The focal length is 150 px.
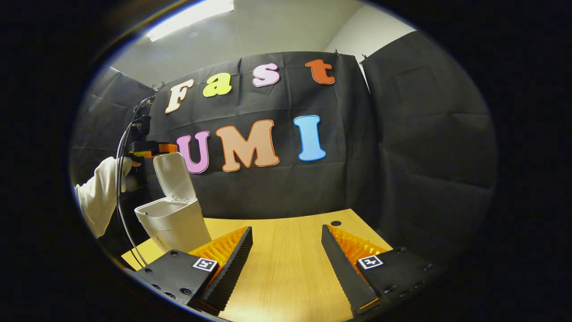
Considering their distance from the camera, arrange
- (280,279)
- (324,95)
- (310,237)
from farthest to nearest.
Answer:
1. (324,95)
2. (310,237)
3. (280,279)

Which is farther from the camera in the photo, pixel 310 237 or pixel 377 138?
pixel 377 138

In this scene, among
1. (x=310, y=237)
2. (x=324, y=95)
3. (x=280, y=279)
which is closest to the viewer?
(x=280, y=279)

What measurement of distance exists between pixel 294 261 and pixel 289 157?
0.620 meters

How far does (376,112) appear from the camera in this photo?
30.62 inches

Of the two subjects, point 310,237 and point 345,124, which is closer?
point 310,237

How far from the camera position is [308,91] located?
2.619ft

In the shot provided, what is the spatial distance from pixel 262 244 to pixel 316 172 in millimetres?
531

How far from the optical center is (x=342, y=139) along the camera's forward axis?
81.2cm

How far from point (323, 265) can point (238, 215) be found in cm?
67.7

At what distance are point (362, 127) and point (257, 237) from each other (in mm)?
939

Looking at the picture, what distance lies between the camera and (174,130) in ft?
2.877

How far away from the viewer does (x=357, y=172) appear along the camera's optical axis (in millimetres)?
825

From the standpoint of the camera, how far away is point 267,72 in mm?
803

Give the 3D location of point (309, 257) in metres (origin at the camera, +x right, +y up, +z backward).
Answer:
(0.099, -0.331, -0.438)

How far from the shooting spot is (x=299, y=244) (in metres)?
0.534

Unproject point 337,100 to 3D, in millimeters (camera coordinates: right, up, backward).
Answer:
(357, 546, -793)

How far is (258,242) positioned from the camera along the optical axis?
1.900 ft

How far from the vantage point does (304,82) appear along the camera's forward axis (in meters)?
0.794

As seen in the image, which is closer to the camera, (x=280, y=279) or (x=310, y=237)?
(x=280, y=279)

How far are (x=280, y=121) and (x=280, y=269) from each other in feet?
2.731

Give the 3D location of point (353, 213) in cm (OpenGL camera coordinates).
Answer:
(39.9, -24.6, -72.4)

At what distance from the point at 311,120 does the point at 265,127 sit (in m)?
0.282
